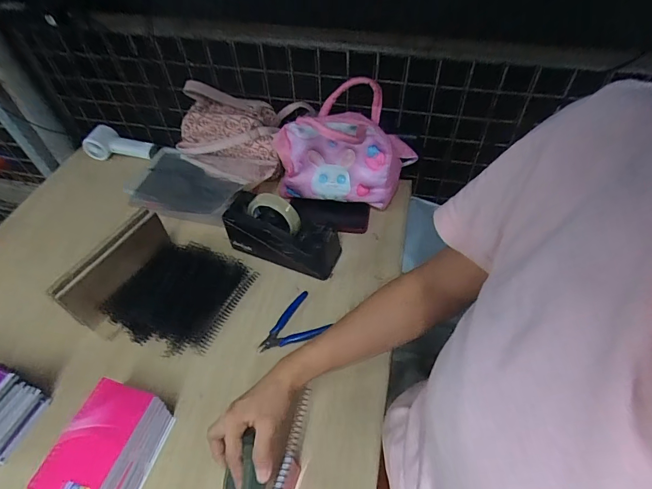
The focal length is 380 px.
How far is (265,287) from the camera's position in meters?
0.689

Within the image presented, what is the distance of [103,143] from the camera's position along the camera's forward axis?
3.066ft

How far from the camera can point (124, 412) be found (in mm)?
474

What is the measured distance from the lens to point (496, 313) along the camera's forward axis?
9.23 inches

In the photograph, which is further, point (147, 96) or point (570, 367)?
point (147, 96)

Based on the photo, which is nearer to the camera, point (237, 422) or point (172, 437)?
point (237, 422)

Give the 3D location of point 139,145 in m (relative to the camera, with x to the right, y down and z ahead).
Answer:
(-0.468, -0.248, 0.958)

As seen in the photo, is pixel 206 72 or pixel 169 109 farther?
pixel 169 109

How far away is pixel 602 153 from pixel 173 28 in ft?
2.637

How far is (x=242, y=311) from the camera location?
2.177ft

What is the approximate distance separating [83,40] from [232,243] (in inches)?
21.59

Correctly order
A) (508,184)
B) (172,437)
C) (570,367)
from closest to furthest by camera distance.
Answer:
(570,367) → (508,184) → (172,437)

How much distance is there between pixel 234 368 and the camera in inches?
23.55

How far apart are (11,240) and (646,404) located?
42.60 inches

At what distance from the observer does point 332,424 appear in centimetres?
53.9

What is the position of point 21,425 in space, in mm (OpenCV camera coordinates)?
(-430, 255, 537)

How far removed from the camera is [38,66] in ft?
2.865

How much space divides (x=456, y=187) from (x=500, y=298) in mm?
768

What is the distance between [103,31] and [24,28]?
0.177 m

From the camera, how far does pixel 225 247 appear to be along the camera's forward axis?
0.766 m

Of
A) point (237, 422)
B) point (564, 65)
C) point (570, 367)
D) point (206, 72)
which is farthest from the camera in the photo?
point (206, 72)

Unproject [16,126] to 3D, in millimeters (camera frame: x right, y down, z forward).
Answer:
(-761, -290, 936)

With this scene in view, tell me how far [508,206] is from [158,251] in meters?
0.606
